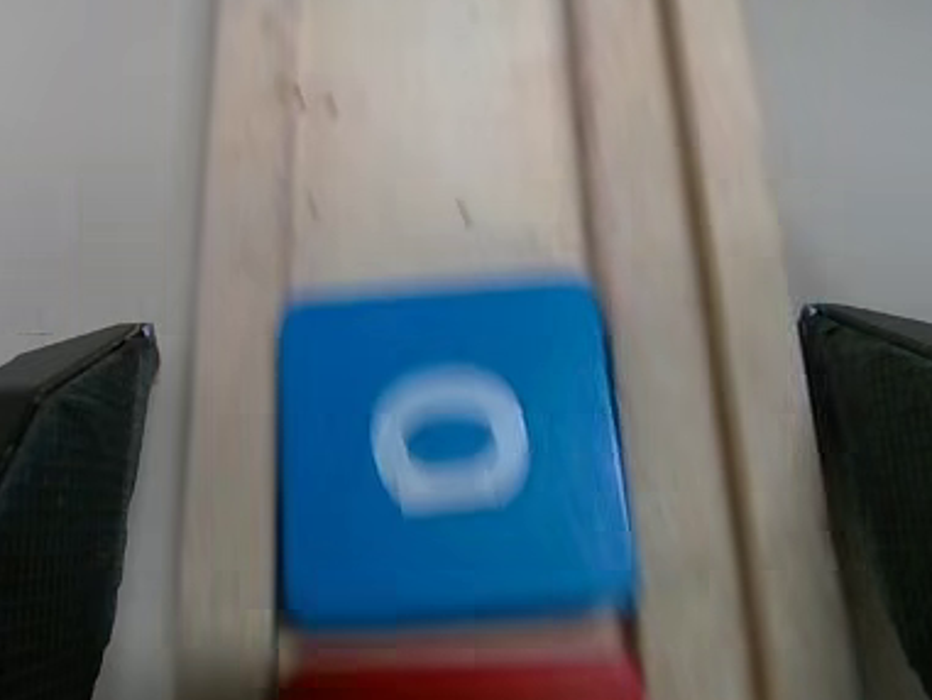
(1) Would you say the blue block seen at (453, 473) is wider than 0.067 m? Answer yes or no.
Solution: No
